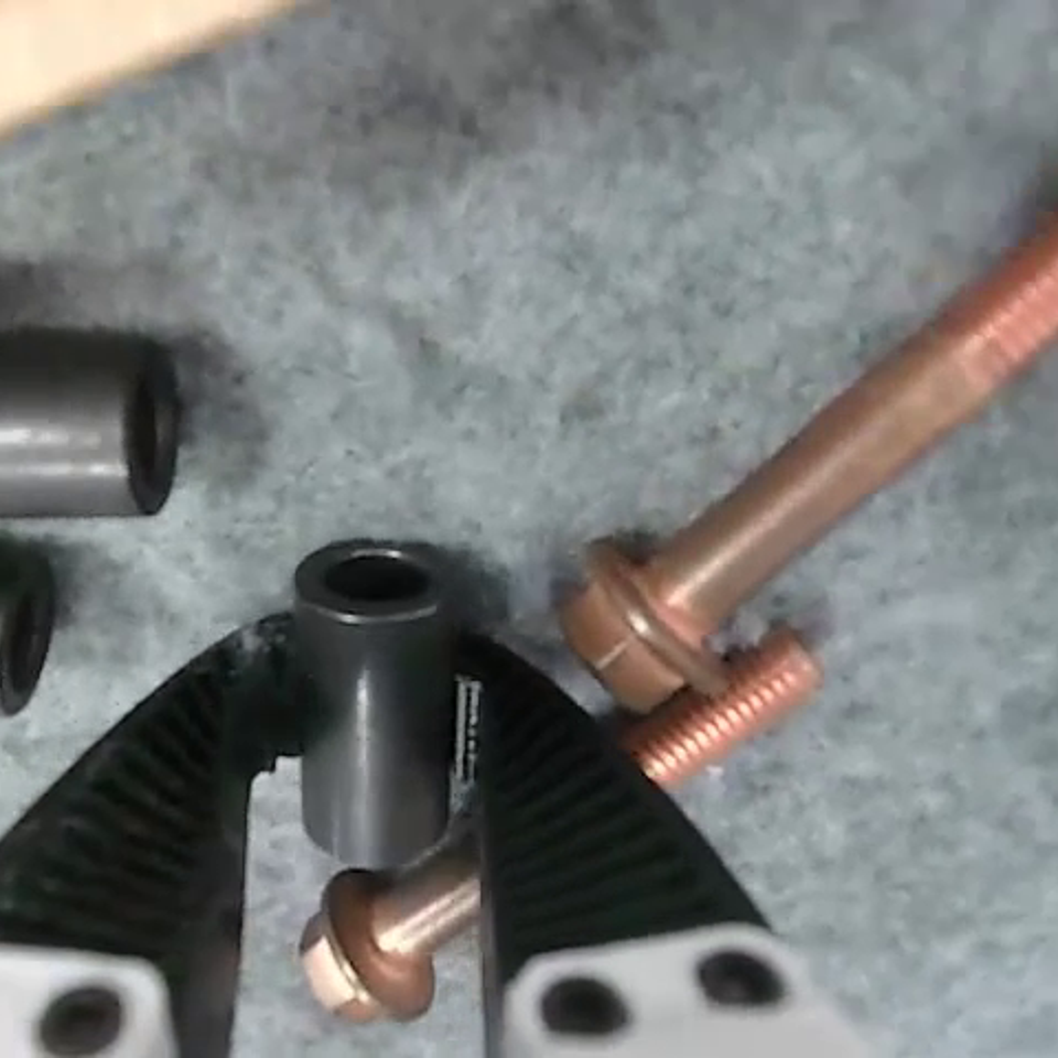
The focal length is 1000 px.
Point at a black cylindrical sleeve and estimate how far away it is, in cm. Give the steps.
Position in the image: (373, 704)
Edges: (374, 543), (374, 867)
Size in the image = 867 - 543 = 324 px
Physical size ~ 3.5 cm
Distance from the camera = focal length * physical size / size in the image = 1000 * 3.5 / 324 = 10.8 cm
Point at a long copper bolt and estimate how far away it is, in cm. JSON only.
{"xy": [836, 477], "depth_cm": 9.2}
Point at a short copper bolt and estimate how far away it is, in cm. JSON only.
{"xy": [369, 955], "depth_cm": 12.1}
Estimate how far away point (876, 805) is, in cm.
12.4
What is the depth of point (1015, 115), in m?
0.084
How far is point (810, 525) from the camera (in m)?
0.094
